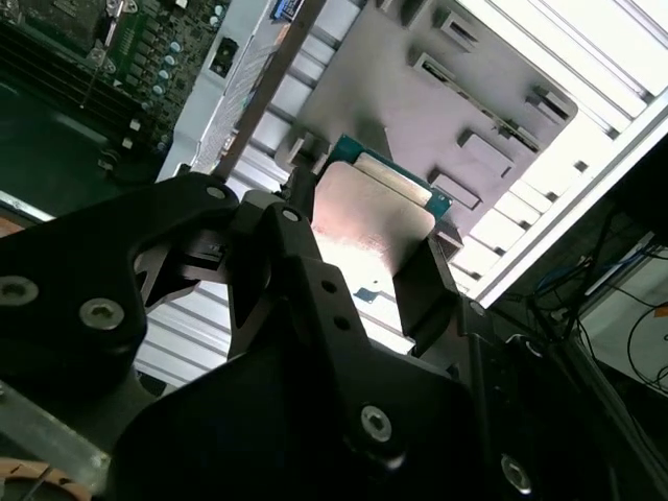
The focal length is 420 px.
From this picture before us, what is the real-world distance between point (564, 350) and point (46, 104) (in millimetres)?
1283

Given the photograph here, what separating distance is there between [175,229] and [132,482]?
0.054 metres

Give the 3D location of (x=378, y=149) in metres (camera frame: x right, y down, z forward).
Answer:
(0.036, -0.078, 0.330)

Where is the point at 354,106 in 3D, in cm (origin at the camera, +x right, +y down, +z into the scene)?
(2.0, -13.1, 38.7)

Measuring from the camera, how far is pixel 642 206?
45.66 inches

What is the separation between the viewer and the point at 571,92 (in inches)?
14.94

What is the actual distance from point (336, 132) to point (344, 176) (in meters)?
0.275

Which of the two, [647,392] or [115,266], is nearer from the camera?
[115,266]

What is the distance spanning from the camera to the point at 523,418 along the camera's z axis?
0.082 meters

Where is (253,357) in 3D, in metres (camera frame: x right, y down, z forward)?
(-0.014, 0.020, 0.075)

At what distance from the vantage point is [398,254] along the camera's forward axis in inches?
6.04

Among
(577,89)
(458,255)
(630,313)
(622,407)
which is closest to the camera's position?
(577,89)

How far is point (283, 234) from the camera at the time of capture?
10.3cm

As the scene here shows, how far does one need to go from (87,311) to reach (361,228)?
0.323ft

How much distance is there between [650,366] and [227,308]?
1646 millimetres

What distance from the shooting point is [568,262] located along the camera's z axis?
139.8cm

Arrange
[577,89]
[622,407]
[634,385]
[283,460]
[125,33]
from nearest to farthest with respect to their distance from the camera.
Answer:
[283,460], [125,33], [577,89], [622,407], [634,385]

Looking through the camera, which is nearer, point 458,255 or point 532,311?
point 458,255

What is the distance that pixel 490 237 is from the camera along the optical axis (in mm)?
457

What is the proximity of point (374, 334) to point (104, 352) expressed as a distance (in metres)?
0.489

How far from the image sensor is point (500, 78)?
1.216 ft

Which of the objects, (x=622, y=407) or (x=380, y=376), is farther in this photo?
(x=622, y=407)

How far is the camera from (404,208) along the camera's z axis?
0.143 meters
